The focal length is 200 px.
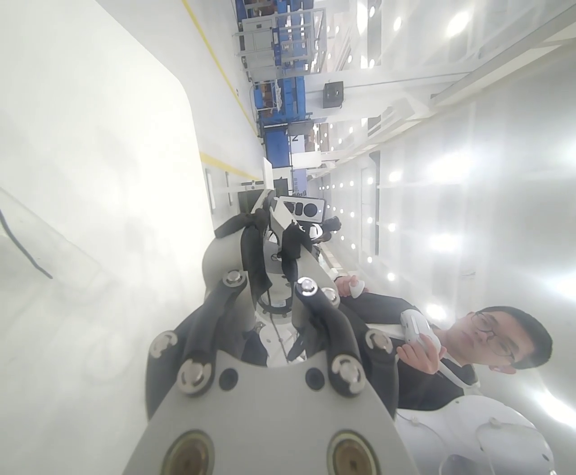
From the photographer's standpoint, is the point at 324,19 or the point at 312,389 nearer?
the point at 312,389

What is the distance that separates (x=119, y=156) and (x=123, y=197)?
58 millimetres

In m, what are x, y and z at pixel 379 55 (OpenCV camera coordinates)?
(2.406, -4.247, 4.705)

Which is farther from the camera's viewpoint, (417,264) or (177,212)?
(417,264)

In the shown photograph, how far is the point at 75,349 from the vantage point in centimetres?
20.3

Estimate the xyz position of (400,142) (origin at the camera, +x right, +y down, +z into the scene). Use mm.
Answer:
(3161, -2392, 5143)

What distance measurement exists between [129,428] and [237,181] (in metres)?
3.32

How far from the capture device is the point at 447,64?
386.8 cm

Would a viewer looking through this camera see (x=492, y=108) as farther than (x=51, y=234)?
Yes

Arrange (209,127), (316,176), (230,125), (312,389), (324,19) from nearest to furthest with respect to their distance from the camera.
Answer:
(312,389) → (209,127) → (230,125) → (324,19) → (316,176)

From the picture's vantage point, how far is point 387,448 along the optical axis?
0.05m

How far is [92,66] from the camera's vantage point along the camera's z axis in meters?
0.25

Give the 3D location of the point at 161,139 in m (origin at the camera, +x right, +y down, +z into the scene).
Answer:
(-0.221, -0.185, 0.384)

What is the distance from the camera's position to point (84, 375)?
20.8 cm

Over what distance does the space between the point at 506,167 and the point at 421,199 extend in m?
1.48

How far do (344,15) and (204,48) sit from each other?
4.22 meters

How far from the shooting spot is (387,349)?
69 mm

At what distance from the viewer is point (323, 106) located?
4522mm

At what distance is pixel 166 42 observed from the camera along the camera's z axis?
64.32 inches

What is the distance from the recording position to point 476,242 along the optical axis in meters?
3.79

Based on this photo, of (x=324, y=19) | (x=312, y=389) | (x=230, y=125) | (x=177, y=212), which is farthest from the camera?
(x=324, y=19)

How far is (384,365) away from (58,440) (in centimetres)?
29.6

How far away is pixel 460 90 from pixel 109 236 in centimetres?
575.4
